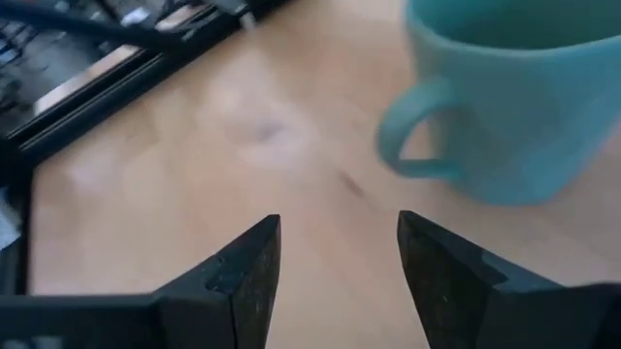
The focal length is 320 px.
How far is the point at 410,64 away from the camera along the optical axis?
0.818 feet

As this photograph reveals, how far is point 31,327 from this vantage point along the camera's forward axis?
3.6 centimetres

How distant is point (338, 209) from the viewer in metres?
0.191

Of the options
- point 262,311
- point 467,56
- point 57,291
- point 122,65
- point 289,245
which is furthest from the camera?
point 122,65

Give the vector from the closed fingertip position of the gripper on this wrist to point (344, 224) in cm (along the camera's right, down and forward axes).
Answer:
(1.0, 1.0, 7.5)

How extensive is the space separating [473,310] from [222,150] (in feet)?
0.750

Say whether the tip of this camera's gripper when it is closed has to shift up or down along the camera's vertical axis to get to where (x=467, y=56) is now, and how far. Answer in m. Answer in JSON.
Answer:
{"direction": "up", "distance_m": 0.057}

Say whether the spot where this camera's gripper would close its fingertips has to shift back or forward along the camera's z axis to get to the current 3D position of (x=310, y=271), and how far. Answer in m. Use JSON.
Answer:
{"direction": "forward", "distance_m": 0.064}

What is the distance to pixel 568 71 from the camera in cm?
9.3

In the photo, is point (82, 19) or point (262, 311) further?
point (82, 19)

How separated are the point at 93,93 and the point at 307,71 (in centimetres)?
28.2

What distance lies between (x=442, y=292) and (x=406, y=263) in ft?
0.070

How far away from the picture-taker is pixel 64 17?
0.303 meters

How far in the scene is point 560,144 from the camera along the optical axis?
120 mm

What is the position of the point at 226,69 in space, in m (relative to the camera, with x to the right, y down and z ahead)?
(-0.090, -0.117, 0.345)

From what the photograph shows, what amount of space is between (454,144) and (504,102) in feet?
0.117

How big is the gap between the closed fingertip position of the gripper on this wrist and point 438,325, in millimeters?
42

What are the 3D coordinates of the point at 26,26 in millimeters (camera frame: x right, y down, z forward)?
(-270, -143, 301)

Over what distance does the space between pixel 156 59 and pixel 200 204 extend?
236mm

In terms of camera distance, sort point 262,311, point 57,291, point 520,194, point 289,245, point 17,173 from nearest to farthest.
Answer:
point 262,311, point 520,194, point 289,245, point 57,291, point 17,173

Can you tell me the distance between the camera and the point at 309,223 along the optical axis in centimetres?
19.2

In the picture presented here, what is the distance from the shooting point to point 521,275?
6.4 centimetres

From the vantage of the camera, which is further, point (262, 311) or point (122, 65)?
point (122, 65)

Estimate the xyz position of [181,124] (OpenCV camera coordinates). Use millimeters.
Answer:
(-124, -50, 307)

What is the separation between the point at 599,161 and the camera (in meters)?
0.158

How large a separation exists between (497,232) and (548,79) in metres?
0.084

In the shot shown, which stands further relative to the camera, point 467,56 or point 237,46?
point 237,46
